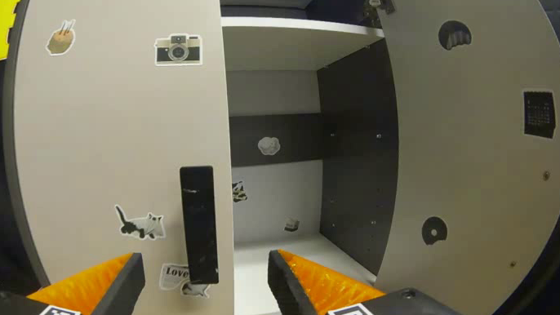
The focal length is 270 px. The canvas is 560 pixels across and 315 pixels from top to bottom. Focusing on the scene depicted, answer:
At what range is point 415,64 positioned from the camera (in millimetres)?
279

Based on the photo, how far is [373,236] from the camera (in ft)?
1.418

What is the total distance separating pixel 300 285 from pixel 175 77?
0.229m

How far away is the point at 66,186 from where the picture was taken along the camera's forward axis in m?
0.205

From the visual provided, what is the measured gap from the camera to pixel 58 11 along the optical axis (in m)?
0.172

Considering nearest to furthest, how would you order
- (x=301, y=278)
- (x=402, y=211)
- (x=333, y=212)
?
1. (x=301, y=278)
2. (x=402, y=211)
3. (x=333, y=212)

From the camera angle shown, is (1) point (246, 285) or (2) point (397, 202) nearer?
(2) point (397, 202)

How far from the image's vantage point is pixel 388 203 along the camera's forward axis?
1.274 feet

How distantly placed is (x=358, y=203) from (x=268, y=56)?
1.138 feet

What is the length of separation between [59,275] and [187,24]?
0.385 meters

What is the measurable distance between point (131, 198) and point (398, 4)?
418 millimetres

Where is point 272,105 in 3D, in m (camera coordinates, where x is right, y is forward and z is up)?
(-0.015, 0.590, 0.134)

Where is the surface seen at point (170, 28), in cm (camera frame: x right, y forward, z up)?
(-10.6, 22.2, 15.2)

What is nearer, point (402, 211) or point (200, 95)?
point (200, 95)

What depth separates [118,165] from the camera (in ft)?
0.730

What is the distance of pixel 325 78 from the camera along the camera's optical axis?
1.809 ft

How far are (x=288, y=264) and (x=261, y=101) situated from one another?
1.625 feet

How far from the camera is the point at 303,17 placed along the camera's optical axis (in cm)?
56.8

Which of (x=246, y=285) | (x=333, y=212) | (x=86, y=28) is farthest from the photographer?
(x=333, y=212)

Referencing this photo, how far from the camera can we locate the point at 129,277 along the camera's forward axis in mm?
109

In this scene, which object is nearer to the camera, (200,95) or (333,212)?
(200,95)

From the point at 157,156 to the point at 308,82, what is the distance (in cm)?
46.4

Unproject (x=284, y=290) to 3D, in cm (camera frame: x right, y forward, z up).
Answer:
(0.7, 11.6, -7.5)
